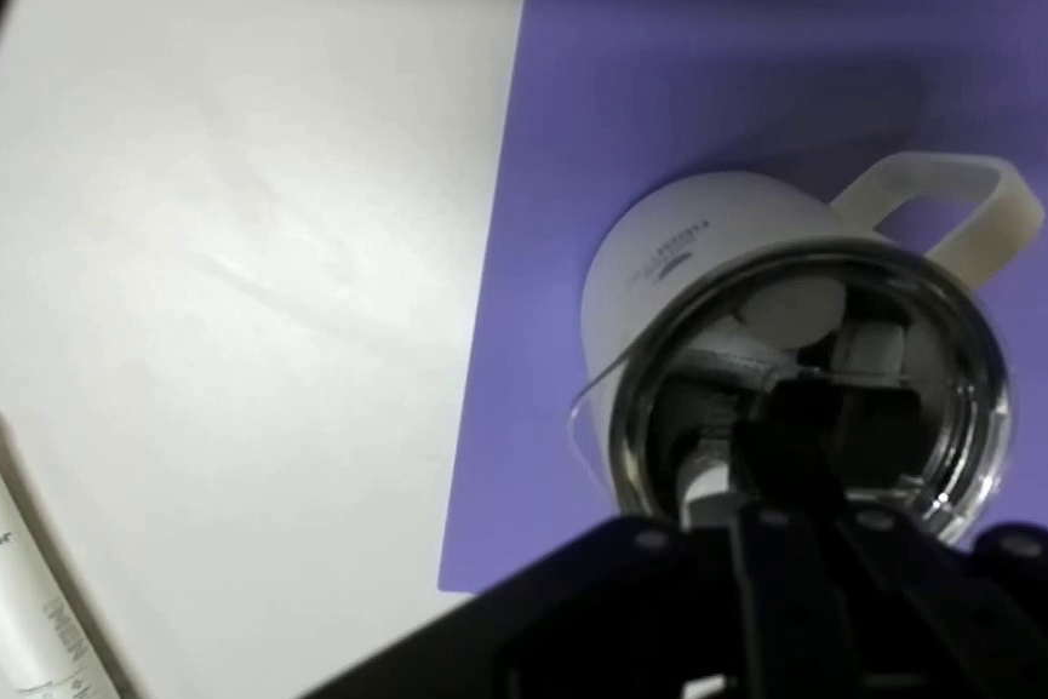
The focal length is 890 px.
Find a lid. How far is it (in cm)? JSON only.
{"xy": [882, 378], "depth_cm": 18.8}
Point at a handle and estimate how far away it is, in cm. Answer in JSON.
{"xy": [984, 241], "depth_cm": 18.8}
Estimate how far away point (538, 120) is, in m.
0.250
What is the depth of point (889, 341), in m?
0.187
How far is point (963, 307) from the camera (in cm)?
17.3
